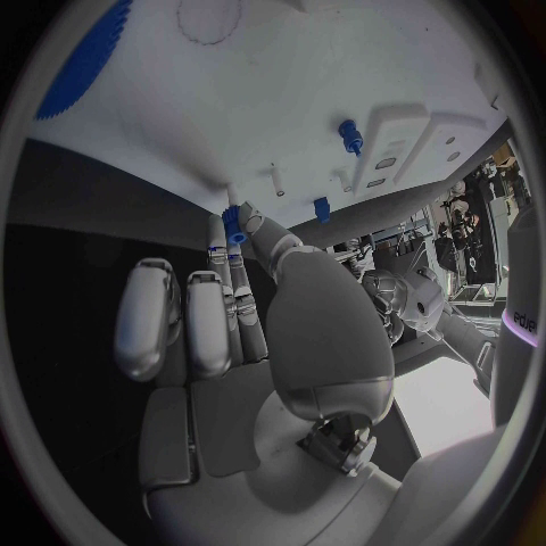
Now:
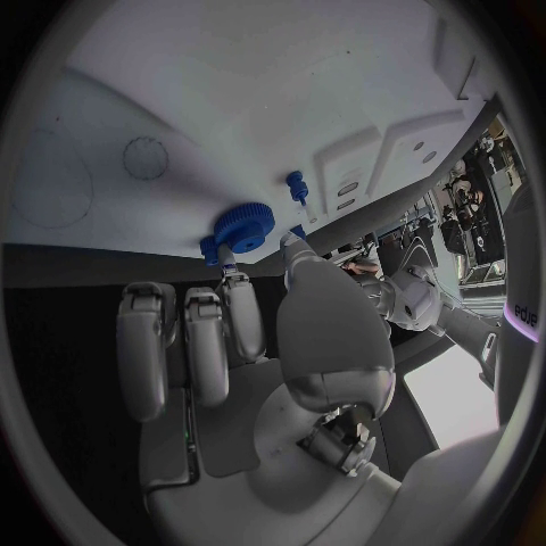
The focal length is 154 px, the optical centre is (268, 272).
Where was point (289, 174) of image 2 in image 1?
[344, 121]
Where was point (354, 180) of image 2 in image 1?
[394, 154]
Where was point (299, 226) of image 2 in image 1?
[324, 199]
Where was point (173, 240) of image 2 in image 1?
[188, 170]
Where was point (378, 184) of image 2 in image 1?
[408, 170]
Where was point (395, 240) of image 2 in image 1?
[390, 247]
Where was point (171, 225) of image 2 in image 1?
[194, 141]
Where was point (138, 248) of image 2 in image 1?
[140, 172]
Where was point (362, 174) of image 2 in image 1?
[402, 151]
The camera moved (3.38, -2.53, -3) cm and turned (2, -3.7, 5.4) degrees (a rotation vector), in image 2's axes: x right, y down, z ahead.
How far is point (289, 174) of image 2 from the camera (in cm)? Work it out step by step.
Same point in image 1: (344, 121)
Lens distortion: too large to triangulate
Depth: about 10.7 cm
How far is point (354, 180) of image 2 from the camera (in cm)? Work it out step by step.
Same point in image 1: (394, 154)
Lens distortion: too large to triangulate
Depth: about 12.7 cm
